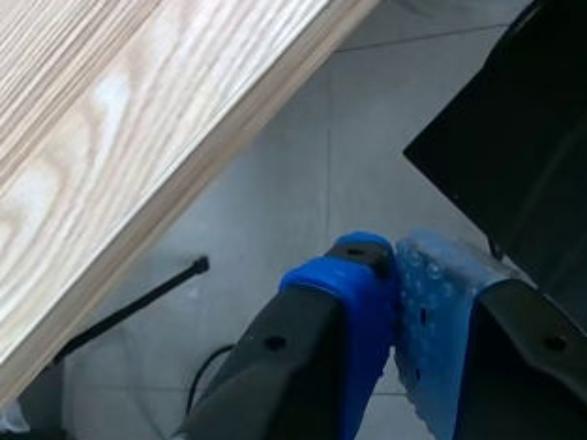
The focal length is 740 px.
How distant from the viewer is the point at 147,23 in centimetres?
19.4

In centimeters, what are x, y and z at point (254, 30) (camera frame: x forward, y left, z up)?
(17.9, 0.9, 4.6)

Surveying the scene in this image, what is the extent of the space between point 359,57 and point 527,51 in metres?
0.609

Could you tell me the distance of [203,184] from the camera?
0.193 metres

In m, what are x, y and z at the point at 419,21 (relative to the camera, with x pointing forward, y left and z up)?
(0.943, -0.162, 0.255)

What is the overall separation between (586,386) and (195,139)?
12.4cm

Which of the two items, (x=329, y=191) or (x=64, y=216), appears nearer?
(x=64, y=216)

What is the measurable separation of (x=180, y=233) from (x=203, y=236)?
3.8 cm

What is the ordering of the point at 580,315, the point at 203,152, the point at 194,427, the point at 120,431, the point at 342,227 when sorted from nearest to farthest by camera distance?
1. the point at 194,427
2. the point at 203,152
3. the point at 580,315
4. the point at 342,227
5. the point at 120,431

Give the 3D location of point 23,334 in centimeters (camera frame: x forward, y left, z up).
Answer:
(19.4, 7.0, -3.0)

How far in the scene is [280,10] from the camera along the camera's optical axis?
0.581 ft

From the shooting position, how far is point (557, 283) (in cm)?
35.2

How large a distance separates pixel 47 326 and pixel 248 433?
5.39 inches

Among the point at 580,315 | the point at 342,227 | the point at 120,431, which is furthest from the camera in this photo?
the point at 120,431

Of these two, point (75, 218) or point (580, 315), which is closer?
point (75, 218)

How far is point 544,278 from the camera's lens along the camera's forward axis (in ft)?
1.168

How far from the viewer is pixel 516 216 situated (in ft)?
1.204

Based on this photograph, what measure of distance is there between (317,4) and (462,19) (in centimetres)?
79.9

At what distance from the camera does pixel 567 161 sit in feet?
1.180

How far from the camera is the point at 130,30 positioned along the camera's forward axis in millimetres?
196

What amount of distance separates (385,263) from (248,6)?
3.66 inches

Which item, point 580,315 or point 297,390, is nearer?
point 297,390

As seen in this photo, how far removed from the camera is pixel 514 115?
0.375 m
